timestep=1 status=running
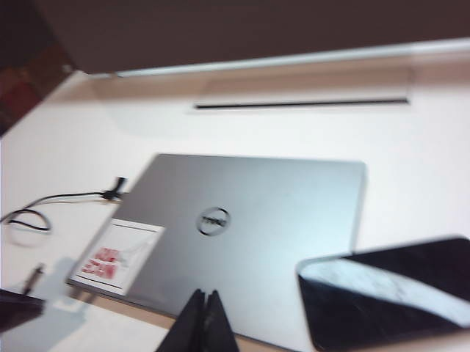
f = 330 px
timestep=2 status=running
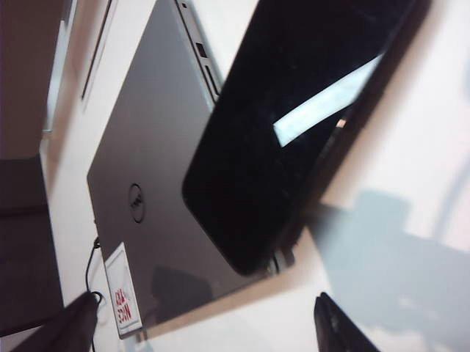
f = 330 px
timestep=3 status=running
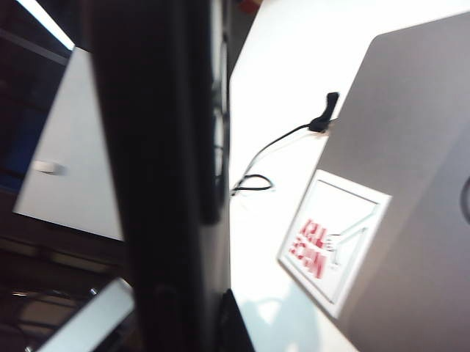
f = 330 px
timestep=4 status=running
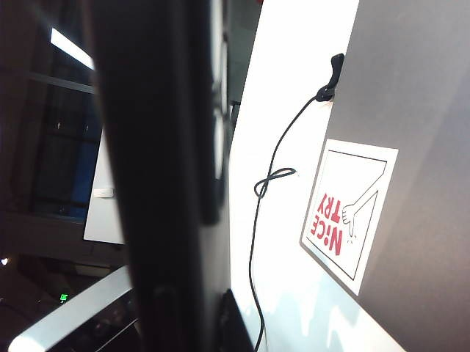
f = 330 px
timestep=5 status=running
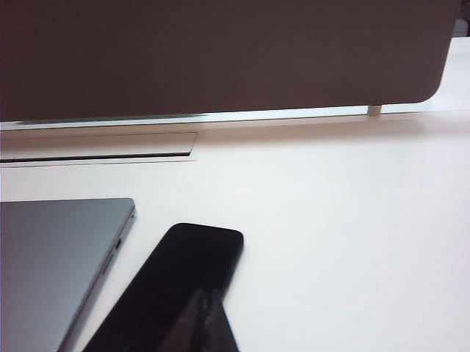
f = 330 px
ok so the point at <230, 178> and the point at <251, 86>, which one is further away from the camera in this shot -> The point at <251, 86>
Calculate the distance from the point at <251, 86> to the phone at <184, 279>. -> About 15.5 in
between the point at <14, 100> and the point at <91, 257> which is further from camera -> The point at <14, 100>
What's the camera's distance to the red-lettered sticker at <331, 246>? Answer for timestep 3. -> About 10.1 in
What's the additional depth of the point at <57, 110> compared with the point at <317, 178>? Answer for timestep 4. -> About 128.4 in
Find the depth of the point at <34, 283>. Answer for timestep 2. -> About 92.6 in
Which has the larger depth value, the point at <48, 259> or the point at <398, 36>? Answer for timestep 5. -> The point at <398, 36>
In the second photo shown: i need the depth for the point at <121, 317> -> About 15.7 in
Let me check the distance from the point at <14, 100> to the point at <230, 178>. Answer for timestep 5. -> About 17.8 in
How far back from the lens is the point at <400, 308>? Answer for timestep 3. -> About 7.5 in
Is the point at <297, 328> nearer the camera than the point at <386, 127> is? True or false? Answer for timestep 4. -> False
